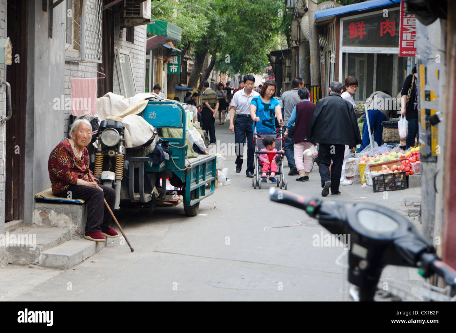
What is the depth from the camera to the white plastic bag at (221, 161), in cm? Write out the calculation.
Opposite edges: (220, 153), (220, 170)
Actual size across the view ≈ 31.3 cm
Apparent size = 170 - 153 = 17 px
Focal length ≈ 570 px
Depth = focal length · actual size / apparent size = 570 · 31.3 / 17 = 1049.5 cm
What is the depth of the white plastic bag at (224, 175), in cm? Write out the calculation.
Opposite edges: (224, 168), (224, 186)
Actual size across the view ≈ 35.6 cm
Apparent size = 186 - 168 = 18 px
Depth = focal length · actual size / apparent size = 570 · 35.6 / 18 = 1127.3 cm
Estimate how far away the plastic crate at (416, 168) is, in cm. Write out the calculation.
Opposite edges: (416, 161), (416, 174)
Actual size across the view ≈ 23.0 cm
Apparent size = 174 - 161 = 13 px
Depth = focal length · actual size / apparent size = 570 · 23.0 / 13 = 1008.5 cm
